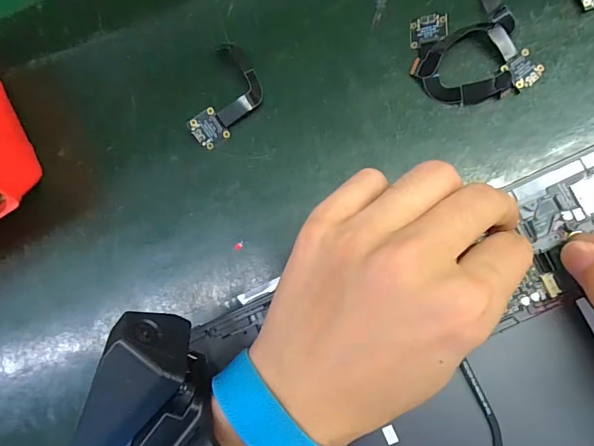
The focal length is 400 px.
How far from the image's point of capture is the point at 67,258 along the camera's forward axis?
0.25 metres

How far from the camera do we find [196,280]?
24.1 cm

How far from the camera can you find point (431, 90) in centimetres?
23.7

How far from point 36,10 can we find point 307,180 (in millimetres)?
213

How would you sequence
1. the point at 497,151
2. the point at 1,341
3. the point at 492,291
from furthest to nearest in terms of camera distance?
the point at 1,341
the point at 497,151
the point at 492,291

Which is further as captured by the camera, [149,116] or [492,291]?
[149,116]

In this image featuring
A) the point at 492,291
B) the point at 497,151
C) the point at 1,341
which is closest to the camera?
the point at 492,291

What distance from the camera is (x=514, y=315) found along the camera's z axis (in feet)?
0.65

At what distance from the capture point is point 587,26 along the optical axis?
230mm

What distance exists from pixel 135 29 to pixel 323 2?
12.3 centimetres

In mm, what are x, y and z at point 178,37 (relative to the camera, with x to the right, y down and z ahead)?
(-77, -120, 258)

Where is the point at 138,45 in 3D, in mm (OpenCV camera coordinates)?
(-103, -115, 259)

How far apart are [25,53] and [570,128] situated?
33.9cm

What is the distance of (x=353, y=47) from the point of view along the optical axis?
0.806 feet

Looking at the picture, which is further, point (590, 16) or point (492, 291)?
point (590, 16)

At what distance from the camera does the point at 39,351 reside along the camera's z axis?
0.25 metres

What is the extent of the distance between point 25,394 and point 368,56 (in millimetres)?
297

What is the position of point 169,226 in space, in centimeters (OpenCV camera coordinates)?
(-7.8, 0.2, 24.6)

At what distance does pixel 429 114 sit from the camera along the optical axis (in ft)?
0.78

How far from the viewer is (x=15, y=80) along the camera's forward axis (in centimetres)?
26.0

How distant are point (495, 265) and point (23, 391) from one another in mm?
278

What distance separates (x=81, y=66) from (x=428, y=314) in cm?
26.2
